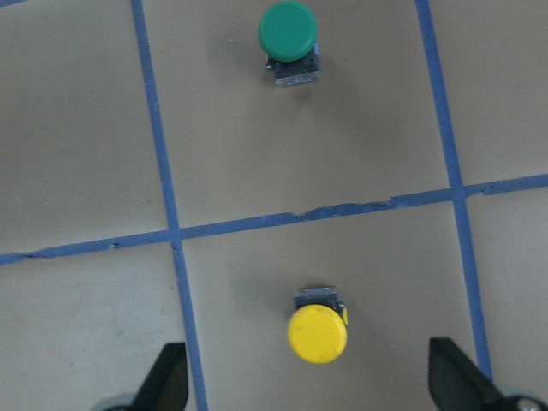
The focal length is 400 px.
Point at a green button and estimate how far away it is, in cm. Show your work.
Pixel: (288, 32)
Endpoints: (259, 31), (316, 31)
Size in pixels = 316 − 259 = 57 px
Real size ≈ 3.7 cm
Depth = focal length × real size / size in pixels = 400 × 3.7 / 57 = 26.0 cm
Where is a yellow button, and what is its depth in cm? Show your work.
Pixel: (317, 331)
Endpoints: (288, 334), (346, 334)
Size in pixels = 346 − 288 = 58 px
Real size ≈ 3.7 cm
Depth = focal length × real size / size in pixels = 400 × 3.7 / 58 = 25.5 cm
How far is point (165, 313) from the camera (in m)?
0.351
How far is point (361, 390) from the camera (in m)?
0.328
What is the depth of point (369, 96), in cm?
31.9
